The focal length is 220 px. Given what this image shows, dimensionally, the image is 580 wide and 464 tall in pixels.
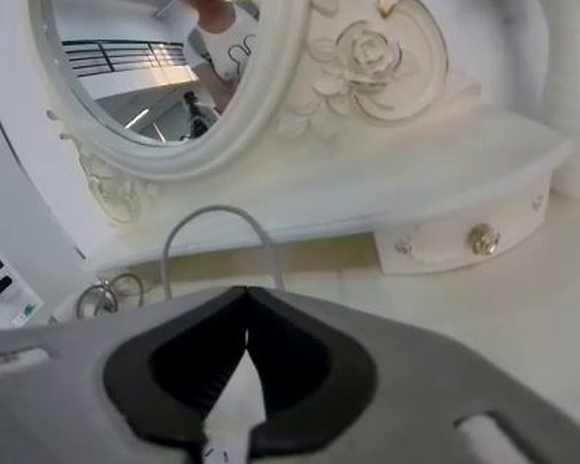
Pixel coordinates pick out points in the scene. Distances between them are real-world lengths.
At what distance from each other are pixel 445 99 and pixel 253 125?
0.229m

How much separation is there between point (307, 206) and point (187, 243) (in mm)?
151

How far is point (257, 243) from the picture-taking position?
21.4 cm

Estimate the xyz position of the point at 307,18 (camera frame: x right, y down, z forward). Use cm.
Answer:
(2.8, -21.2, 16.0)

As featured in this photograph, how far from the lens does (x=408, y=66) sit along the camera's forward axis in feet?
0.592

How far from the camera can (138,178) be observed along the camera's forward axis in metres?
0.330

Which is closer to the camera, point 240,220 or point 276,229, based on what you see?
point 276,229

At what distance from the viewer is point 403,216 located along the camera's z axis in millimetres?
161

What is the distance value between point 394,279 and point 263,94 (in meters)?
0.242

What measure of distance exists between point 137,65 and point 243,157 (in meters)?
4.882

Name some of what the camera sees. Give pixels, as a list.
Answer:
- knob [485, 238]

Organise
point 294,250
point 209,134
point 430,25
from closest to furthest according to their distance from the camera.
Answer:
point 430,25 → point 209,134 → point 294,250

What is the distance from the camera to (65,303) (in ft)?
0.964

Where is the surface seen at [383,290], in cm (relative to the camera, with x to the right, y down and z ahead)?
(9.2, 5.9, 22.1)

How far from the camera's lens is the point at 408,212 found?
0.159m

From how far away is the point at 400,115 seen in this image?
221mm

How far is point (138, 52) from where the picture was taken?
9.023 ft

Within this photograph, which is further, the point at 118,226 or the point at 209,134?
the point at 118,226
